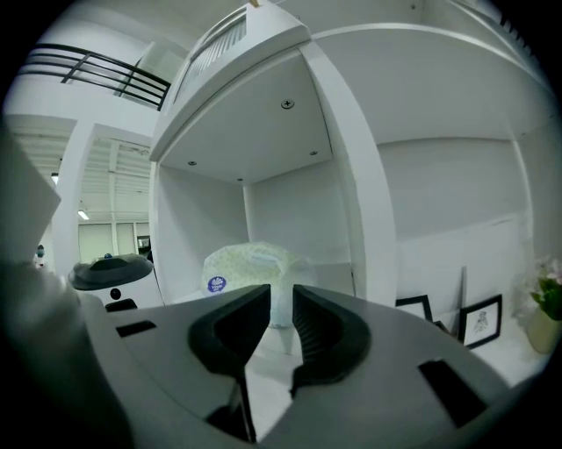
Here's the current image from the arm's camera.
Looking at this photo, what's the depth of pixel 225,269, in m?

0.152

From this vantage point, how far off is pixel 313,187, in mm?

291

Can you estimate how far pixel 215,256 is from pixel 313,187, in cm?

24.0

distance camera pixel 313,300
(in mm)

73

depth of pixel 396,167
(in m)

0.223

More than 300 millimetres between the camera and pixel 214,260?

No

